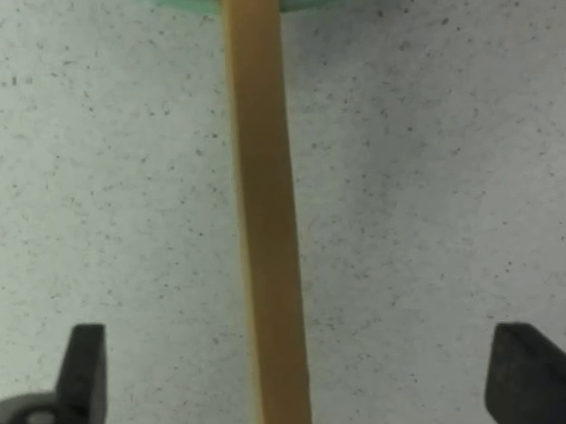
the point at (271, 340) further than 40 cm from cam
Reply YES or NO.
NO
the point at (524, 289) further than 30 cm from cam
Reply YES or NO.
YES
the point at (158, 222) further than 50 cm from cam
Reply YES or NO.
NO
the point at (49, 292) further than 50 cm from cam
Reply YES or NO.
NO
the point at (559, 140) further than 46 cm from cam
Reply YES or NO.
NO
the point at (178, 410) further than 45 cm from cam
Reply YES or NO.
NO
